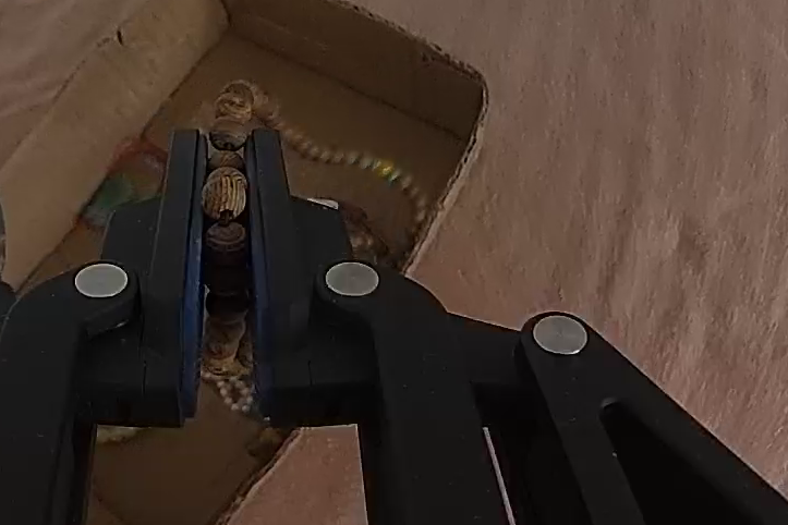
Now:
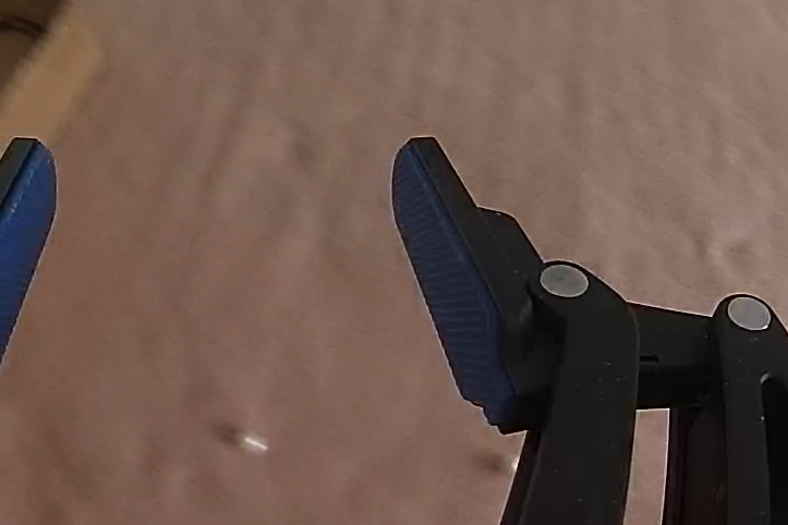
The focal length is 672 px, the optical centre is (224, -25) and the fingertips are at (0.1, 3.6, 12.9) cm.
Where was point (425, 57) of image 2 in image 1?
out of view
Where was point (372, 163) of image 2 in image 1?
[754, 257]
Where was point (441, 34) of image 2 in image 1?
out of view
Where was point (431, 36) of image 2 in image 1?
out of view
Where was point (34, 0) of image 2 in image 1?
[396, 76]
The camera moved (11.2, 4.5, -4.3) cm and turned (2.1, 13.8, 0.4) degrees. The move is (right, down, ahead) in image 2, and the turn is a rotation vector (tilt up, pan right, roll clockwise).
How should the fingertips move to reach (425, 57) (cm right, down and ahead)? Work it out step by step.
Match in image 1: out of view, so can't triangulate
Depth by eye: about 33.6 cm
Right of the camera: about 10.4 cm
Down from the camera: about 4.2 cm
Offset = (right, down, depth) - fingertips = (10.4, 4.2, 33.6) - (0.1, 3.6, 12.9) = (10.3, 0.6, 20.7) cm
Between the fingers? no
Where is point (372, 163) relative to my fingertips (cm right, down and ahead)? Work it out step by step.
Match in image 1: (754, 257)
Lens distortion: too large to triangulate
Depth by eye: about 30.0 cm
Right of the camera: about 6.9 cm
Down from the camera: about 8.8 cm
Offset = (right, down, depth) - fingertips = (6.9, 8.8, 30.0) - (0.1, 3.6, 12.9) = (6.8, 5.2, 17.1) cm
Between the fingers? no
